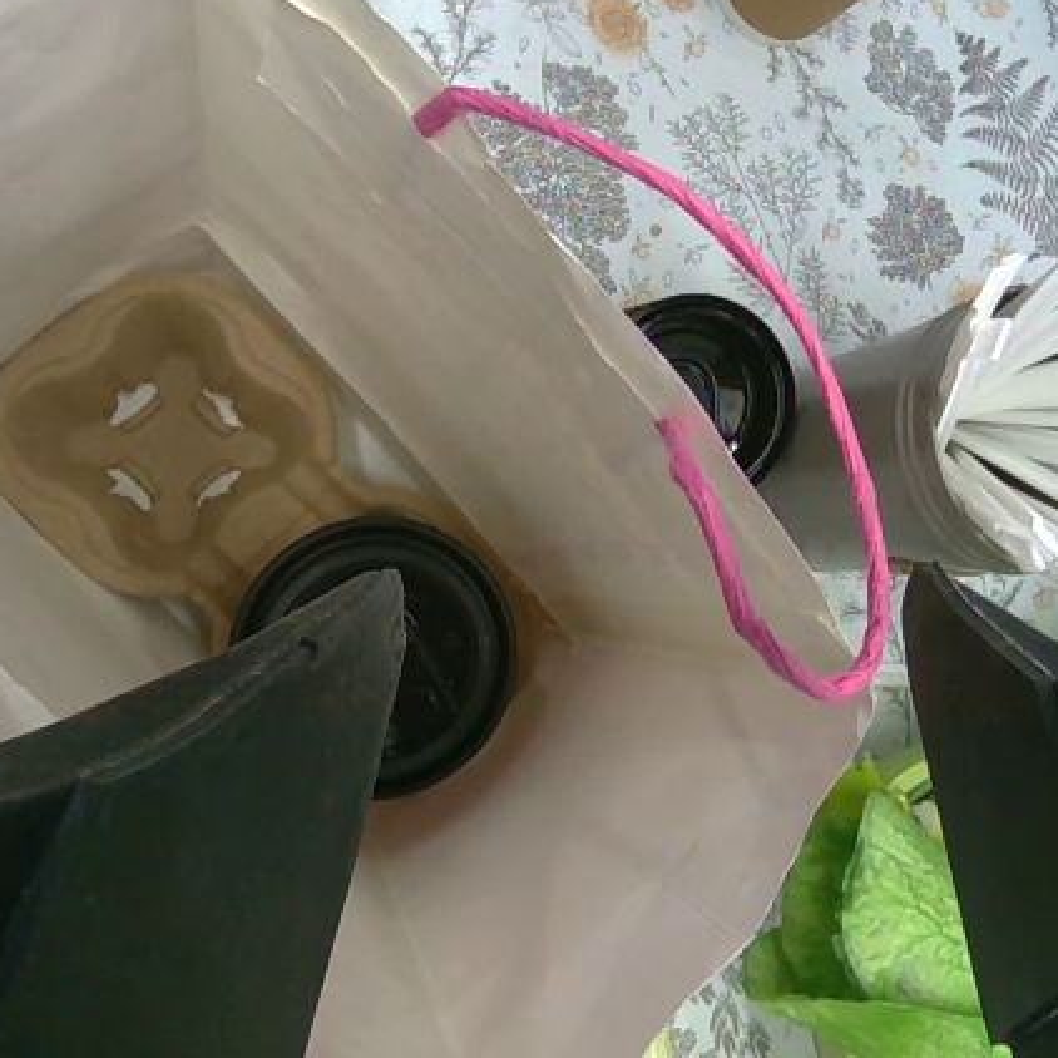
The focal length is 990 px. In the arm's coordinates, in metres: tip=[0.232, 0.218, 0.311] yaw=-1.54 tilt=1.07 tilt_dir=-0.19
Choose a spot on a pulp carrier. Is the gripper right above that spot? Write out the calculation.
Pulp carrier: at (141, 427)
Where the gripper would land: (449, 604)
Error right in the image ≈ -0.105 m
Error up in the image ≈ 0.070 m
Image right, in the arm's axes = (cos(yaw), sin(yaw)) = (cos(-1.54), sin(-1.54)) = (0.031, -1.000)
Image up, in the arm's axes = (-sin(yaw), cos(yaw)) = (1.000, 0.031)
Move = error right · image right + error up · image up = -0.105 · (0.031, -1.000) + 0.070 · (1.000, 0.031) = (0.067, 0.107) m
Goal = tip + move = (0.232, 0.218) + (0.067, 0.107) = (0.299, 0.325) m
Length of the move = √(0.067² + 0.107²) = 0.126 m
Lined up (within 0.02 m)? 0.126 ≥ 0.02, so no
